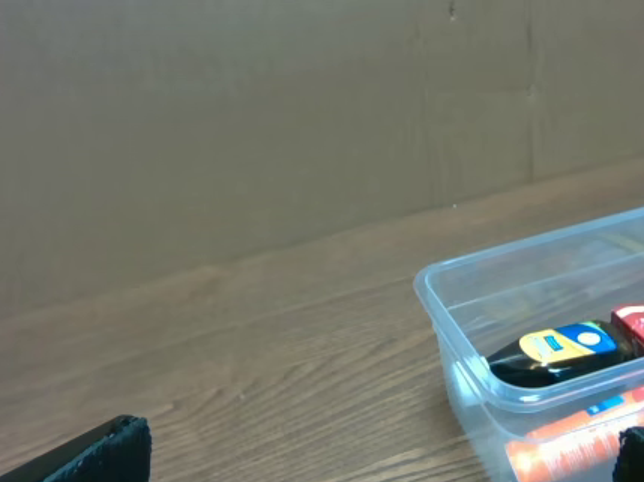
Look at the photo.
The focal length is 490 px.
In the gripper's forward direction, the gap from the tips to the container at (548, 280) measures 8.9 inches.
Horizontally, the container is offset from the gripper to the right.
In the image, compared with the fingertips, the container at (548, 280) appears higher.
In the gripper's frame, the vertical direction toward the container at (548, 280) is down.
